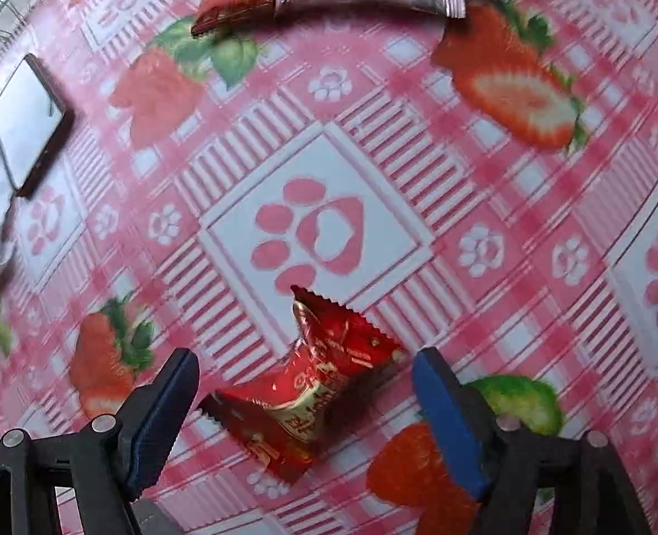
How far does the camera sit from the surface at column 589, row 257?
A: 6.3 cm B: 11.4 cm
B
What's the depth to the surface at column 165, row 108?
A: 15.1 cm B: 8.4 cm
A
For my depth test, please say which of the surface at column 259, row 191 and the surface at column 96, row 70 is the farther object.
A: the surface at column 259, row 191 B: the surface at column 96, row 70
B
I'm trying to figure out how much farther back the surface at column 98, row 233 is than the surface at column 344, row 501. Any idea?
A: 11.8 cm B: 2.9 cm C: 1.4 cm D: 5.8 cm
B
How far does the surface at column 259, row 191 sit from the surface at column 98, row 233?
A: 13.6 cm B: 27.9 cm C: 9.5 cm D: 19.5 cm
C
